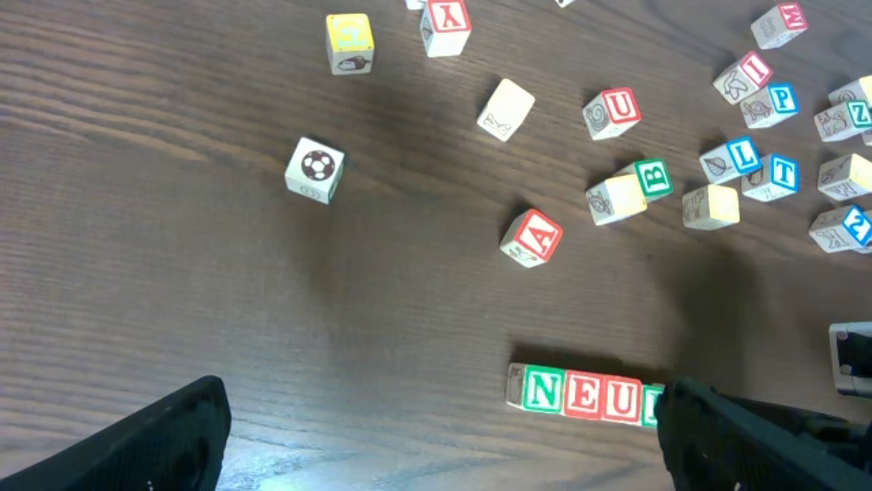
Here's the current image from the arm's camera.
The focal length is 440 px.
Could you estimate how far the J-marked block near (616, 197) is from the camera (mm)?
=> 340
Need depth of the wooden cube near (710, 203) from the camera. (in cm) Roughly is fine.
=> 36
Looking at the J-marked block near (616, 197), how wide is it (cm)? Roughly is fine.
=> 4
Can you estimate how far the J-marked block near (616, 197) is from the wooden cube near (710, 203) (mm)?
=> 89
